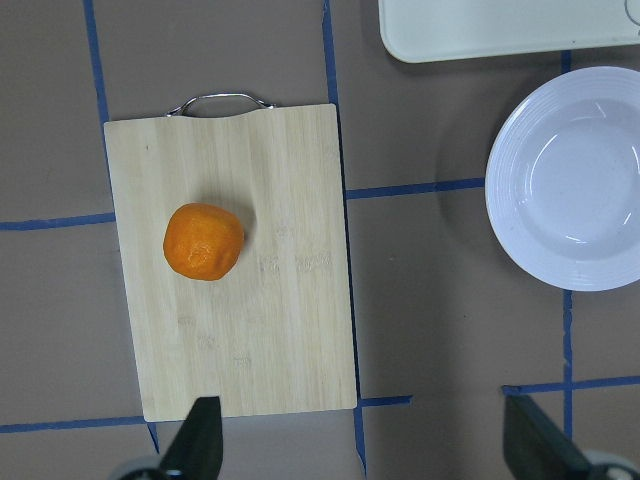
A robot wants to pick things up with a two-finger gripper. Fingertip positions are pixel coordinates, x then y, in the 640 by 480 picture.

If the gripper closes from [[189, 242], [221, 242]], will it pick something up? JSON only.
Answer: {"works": false, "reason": "too_narrow"}

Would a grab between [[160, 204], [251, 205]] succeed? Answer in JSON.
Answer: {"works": false, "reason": "slips"}

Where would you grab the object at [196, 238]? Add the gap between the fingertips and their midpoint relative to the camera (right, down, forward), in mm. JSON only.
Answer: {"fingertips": [[161, 226], [249, 255]], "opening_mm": 90, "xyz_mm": [-115, -1, 455]}

